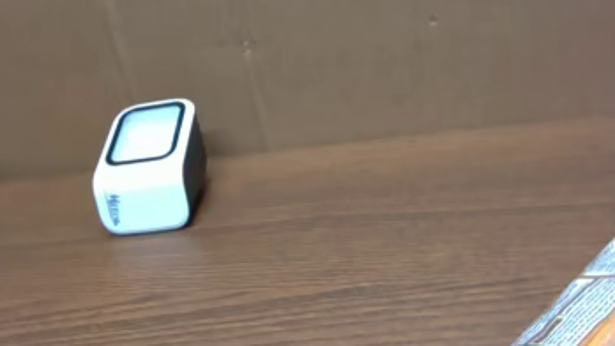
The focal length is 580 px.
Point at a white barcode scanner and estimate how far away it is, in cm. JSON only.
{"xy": [149, 180], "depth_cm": 51.8}
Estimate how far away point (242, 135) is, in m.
0.66
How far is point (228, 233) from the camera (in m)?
0.51
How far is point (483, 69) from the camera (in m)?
0.57
